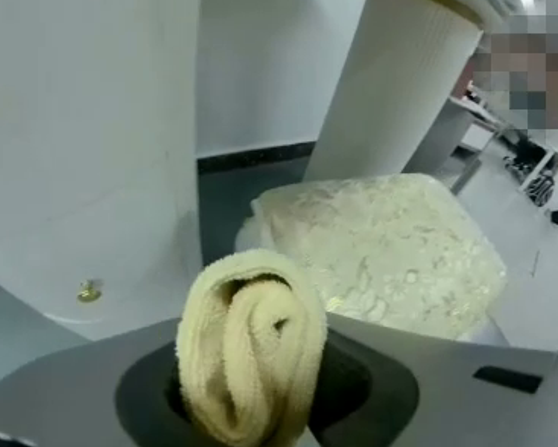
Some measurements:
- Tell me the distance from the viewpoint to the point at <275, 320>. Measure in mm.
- Depth: 80 millimeters.
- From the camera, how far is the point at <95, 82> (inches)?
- Around 3.8 inches.
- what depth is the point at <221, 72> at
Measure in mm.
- 564 millimeters from the camera.
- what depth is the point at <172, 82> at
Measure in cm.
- It's about 15.9 centimeters away.
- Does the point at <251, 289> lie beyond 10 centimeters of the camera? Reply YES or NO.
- NO
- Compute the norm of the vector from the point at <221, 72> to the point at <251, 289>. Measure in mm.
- I'd say 685 millimeters.
